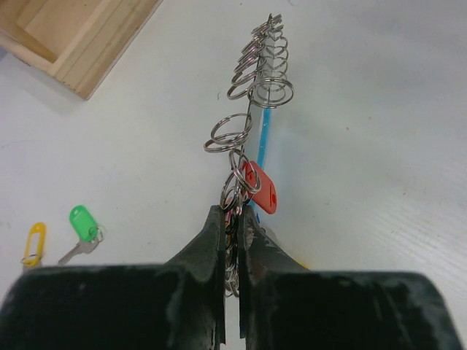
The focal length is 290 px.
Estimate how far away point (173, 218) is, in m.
0.275
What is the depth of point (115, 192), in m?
0.305
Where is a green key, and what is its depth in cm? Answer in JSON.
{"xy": [83, 222], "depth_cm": 30.2}
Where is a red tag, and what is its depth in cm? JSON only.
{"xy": [265, 198], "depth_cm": 16.5}
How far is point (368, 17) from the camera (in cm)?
27.8
